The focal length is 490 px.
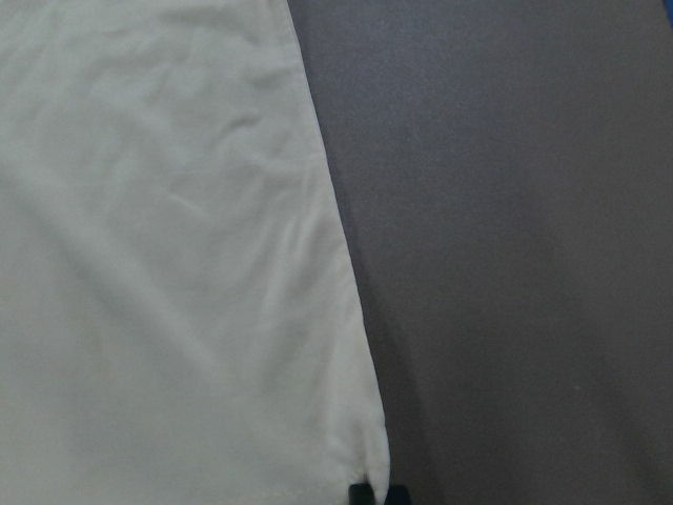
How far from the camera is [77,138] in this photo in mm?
194

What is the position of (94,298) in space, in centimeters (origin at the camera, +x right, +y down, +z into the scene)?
(-8.6, 1.7, 17.2)

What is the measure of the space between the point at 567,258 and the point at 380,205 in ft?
0.240

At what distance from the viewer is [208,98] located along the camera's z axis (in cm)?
20.2

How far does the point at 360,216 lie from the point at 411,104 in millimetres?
55

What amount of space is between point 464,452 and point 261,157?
13.1 centimetres

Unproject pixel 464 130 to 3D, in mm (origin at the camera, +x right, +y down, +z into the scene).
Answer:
(52, -49, 200)

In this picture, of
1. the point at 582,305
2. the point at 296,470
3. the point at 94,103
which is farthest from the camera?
the point at 94,103

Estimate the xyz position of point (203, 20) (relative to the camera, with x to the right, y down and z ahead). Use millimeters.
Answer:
(-59, -102, 215)

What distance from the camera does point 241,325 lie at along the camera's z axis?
17.1cm

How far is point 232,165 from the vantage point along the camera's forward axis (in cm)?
19.2

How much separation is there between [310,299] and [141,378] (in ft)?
0.207

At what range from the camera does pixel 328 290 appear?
0.576ft

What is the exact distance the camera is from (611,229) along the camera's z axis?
187 mm

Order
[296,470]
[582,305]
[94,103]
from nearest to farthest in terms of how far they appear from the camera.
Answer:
[296,470] → [582,305] → [94,103]

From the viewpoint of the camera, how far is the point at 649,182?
7.65 inches

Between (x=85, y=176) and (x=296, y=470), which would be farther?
(x=85, y=176)

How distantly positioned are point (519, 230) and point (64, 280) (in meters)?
0.169

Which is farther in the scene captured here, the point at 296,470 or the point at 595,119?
the point at 595,119

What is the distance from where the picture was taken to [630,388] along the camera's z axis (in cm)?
16.8

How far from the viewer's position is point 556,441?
16.3 cm

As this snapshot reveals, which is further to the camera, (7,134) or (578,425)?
(7,134)

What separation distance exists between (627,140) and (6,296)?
0.809ft
